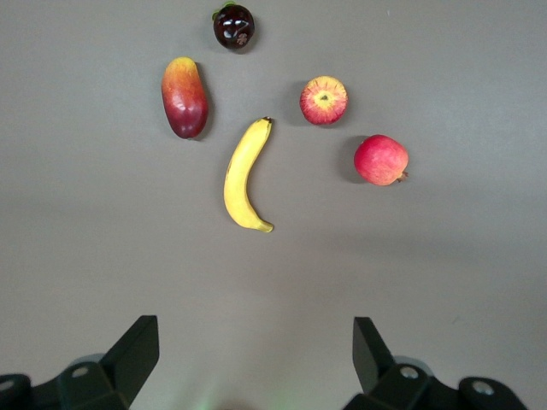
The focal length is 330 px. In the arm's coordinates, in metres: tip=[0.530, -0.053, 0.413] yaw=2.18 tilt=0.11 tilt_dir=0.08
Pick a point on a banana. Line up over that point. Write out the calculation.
Banana: pixel (240, 208)
Spot straight below the gripper: (283, 200)
Offset right in the image ≈ -0.071 m
Offset up in the image ≈ -0.007 m
Image right, in the arm's axes = (cos(yaw), sin(yaw)) = (cos(2.18), sin(2.18)) = (-0.572, 0.820)
Image up, in the arm's axes = (-sin(yaw), cos(yaw)) = (-0.820, -0.572)
Move = offset right × image right + offset up × image up = -0.071 × (-0.572, 0.820) + (-0.007) × (-0.820, -0.572) = (0.046, -0.054) m
New position = tip + move = (0.530, -0.053) + (0.046, -0.054) = (0.576, -0.107) m
Length of the move = √(0.046² + (-0.054)²) = 0.071 m
Lined up before moving (within 0.02 m)? 0.071 ≥ 0.02, so no
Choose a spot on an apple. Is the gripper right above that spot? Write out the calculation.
Apple: pixel (323, 97)
Spot straight below the gripper: (283, 200)
Offset right in the image ≈ 0.064 m
Offset up in the image ≈ 0.161 m
Image right, in the arm's axes = (cos(yaw), sin(yaw)) = (cos(2.18), sin(2.18)) = (-0.572, 0.820)
Image up, in the arm's axes = (-sin(yaw), cos(yaw)) = (-0.820, -0.572)
Move = offset right × image right + offset up × image up = 0.064 × (-0.572, 0.820) + 0.161 × (-0.820, -0.572) = (-0.169, -0.040) m
New position = tip + move = (0.530, -0.053) + (-0.169, -0.040) = (0.361, -0.093) m
Length of the move = √((-0.169)² + (-0.040)²) = 0.174 m
Lined up (within 0.02 m)? 0.174 ≥ 0.02, so no
